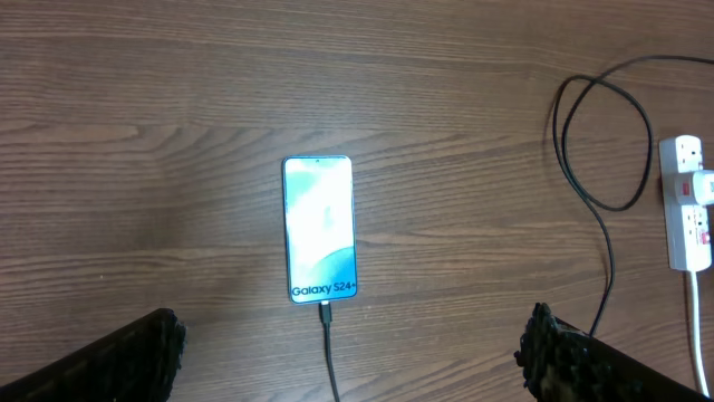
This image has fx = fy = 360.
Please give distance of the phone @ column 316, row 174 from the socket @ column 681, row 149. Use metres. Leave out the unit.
0.557
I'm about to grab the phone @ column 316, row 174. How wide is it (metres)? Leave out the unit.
0.074
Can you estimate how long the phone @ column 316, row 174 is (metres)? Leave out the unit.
0.156
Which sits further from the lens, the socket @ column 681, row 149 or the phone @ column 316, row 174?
socket
